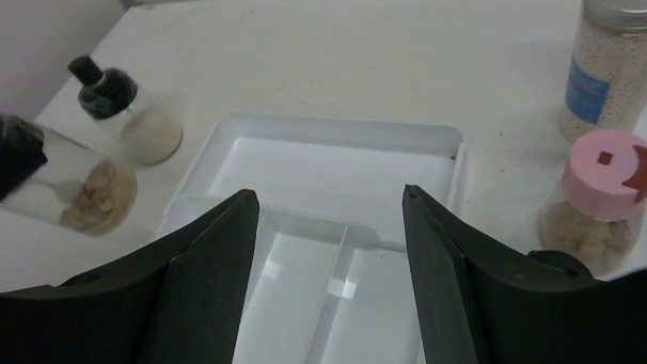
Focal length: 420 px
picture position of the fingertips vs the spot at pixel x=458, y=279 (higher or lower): Higher
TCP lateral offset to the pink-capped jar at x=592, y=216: Right: 15.9 centimetres
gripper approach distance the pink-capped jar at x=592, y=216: 4.9 centimetres
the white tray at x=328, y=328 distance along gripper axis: 2.0 centimetres
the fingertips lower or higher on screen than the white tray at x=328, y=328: Higher
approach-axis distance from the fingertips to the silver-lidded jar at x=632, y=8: 14.6 centimetres
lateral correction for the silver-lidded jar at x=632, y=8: Right: 18.4 centimetres
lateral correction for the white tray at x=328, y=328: Left: 0.7 centimetres
